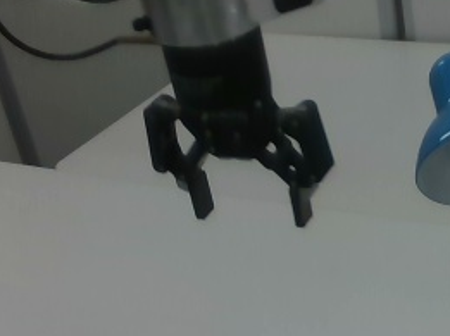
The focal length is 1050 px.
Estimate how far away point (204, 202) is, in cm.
87.5
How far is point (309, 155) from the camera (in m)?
0.799
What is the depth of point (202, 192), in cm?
87.1
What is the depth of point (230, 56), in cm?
75.4
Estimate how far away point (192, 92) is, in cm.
77.0
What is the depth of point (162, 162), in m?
0.851
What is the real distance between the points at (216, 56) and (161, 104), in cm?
10.3
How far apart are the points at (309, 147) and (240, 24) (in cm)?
10.7
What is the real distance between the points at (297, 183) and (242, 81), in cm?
9.4
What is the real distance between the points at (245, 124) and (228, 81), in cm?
4.9
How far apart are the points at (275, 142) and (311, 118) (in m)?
0.051
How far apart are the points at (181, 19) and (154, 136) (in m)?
0.136
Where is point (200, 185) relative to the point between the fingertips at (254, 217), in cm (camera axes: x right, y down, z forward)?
-4.4, -2.7, -0.2
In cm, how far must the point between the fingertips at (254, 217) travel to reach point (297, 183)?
7.0
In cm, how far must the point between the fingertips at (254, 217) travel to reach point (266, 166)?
7.0
